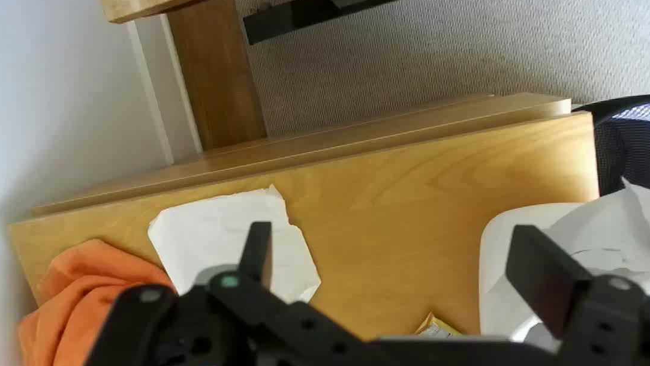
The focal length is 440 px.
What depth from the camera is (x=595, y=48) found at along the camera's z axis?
1.16 meters

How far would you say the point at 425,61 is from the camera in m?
1.23

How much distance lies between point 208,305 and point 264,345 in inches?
0.99

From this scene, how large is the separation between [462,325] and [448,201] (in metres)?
0.17

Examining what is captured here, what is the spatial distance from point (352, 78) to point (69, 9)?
72.1 cm

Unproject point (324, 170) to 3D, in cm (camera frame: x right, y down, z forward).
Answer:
(-0.2, -1.5, 55.1)

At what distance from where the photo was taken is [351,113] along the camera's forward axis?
1299 mm

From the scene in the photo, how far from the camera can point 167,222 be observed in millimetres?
601

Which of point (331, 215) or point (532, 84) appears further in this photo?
point (532, 84)

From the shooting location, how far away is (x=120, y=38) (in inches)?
43.98

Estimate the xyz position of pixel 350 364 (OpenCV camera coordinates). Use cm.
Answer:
(0.5, 3.3, 7.9)

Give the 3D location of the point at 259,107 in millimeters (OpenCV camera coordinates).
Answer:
(-201, -231, 1354)

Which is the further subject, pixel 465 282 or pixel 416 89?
pixel 416 89

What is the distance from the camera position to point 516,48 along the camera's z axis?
118.7cm

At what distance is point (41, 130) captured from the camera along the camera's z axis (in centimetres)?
80.2

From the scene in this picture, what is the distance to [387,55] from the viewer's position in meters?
1.24

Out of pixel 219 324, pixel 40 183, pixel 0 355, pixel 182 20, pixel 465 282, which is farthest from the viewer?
pixel 182 20

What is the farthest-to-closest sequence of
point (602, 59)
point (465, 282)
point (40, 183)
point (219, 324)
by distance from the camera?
point (602, 59) > point (40, 183) > point (465, 282) > point (219, 324)

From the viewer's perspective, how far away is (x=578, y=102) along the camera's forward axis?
119.3 centimetres

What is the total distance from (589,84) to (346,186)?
37.19 inches

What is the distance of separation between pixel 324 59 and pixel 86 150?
684mm

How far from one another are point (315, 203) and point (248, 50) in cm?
89.6

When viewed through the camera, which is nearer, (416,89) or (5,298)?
(5,298)
